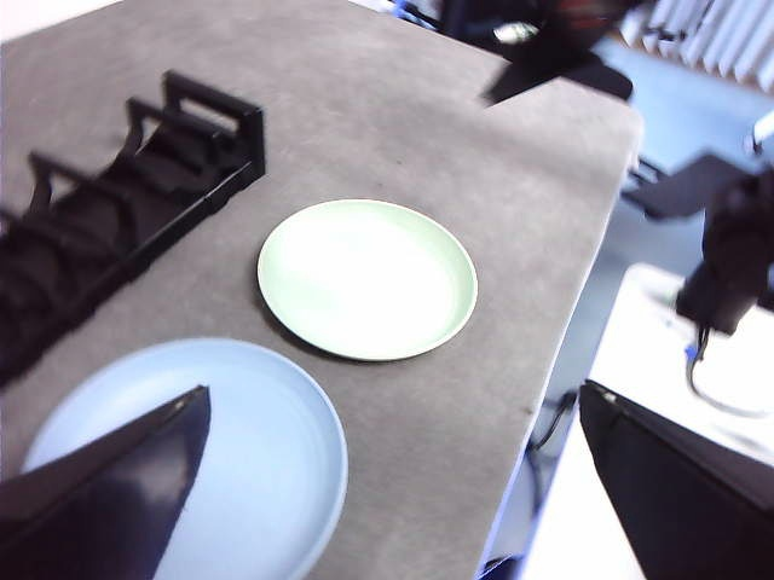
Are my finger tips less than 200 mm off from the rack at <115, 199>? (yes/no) no
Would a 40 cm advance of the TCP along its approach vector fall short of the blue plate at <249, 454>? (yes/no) no
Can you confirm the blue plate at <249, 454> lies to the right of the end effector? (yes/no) no
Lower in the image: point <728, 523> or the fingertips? point <728, 523>
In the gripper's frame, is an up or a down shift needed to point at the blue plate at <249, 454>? down
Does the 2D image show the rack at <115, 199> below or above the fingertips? above
